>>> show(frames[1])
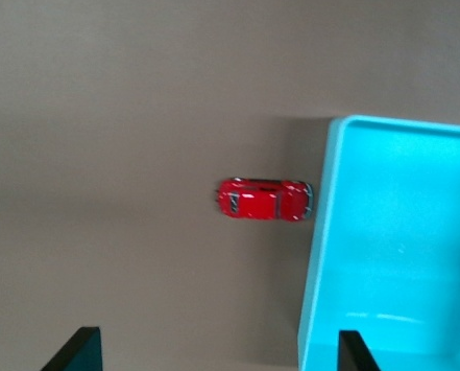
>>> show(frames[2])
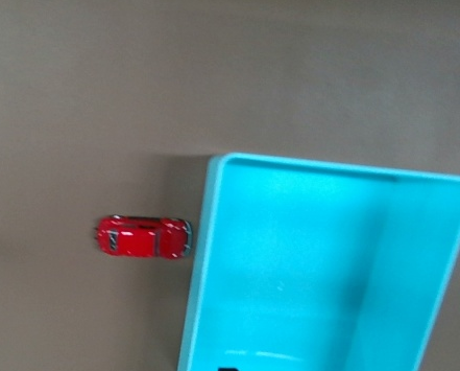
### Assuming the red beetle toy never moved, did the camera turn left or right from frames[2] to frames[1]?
left

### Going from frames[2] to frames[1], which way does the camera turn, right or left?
left

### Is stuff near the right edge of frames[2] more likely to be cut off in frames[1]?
yes

